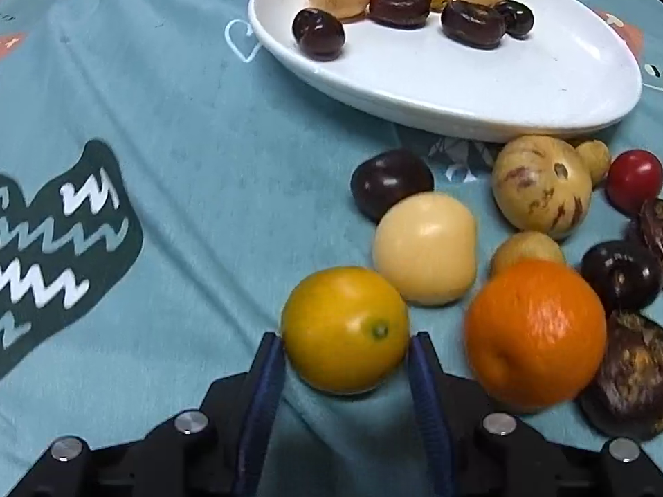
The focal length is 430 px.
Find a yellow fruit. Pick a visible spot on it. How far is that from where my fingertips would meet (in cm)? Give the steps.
Where the fingertips would meet: at (343, 345), depth ≈ 13.1 cm
Yellow fruit: at (346, 321), depth ≈ 10.8 cm
Forward = object depth - fingertip depth = 10.8 - 13.1 = -2.3 cm
Right of the fingertips ≈ 0.1 cm
Down from the fingertips ≈ -1.2 cm
Straight-line distance = sqrt(forward^2 + right^2 + down^2) = sqrt((-2.3)^2 + 0.1^2 + (-1.2)^2) = 2.6 cm
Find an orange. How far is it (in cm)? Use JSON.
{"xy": [535, 327], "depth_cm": 10.4}
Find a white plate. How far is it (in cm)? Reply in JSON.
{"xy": [573, 77], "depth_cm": 24.0}
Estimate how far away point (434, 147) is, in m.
0.201
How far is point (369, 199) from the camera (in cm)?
16.2
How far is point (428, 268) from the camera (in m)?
0.134
